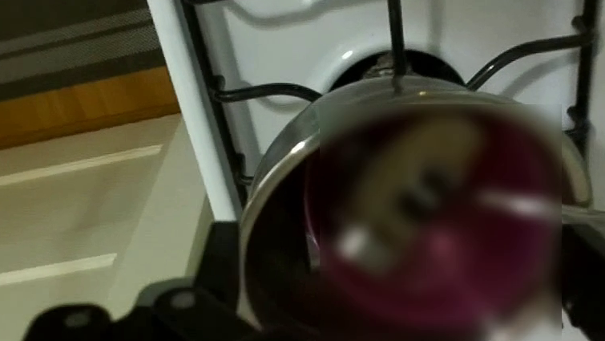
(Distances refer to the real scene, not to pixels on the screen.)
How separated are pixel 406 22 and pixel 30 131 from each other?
4.265 ft

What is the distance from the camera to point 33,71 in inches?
51.89

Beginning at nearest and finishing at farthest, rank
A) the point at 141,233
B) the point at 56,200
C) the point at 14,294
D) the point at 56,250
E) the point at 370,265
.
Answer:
the point at 370,265, the point at 141,233, the point at 14,294, the point at 56,250, the point at 56,200

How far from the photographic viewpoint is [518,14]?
1.175 ft

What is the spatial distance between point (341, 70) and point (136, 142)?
1.01 metres

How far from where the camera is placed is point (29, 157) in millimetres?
1338

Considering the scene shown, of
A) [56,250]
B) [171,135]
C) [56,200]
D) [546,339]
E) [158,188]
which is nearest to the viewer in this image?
[546,339]

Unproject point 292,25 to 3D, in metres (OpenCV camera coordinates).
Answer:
(-0.006, -0.091, 0.369)

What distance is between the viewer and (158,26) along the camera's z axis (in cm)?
34.7

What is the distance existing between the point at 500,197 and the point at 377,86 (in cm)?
8.6

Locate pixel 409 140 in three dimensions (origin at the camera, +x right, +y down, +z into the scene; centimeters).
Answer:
(5.1, -1.4, 28.2)

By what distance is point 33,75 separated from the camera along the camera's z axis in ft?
4.34

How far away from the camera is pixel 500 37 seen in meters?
0.37

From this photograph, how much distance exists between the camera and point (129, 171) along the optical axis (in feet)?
3.93

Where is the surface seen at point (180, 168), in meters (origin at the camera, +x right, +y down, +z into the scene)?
(-0.181, -0.004, 0.869)

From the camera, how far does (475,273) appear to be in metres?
0.31

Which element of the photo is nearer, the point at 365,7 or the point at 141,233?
the point at 365,7

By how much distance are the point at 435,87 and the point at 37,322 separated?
0.644ft

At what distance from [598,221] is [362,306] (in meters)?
0.11

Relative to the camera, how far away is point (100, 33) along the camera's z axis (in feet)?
4.20

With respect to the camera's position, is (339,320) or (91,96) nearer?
(339,320)

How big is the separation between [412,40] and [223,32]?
0.12 meters

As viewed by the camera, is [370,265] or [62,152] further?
[62,152]
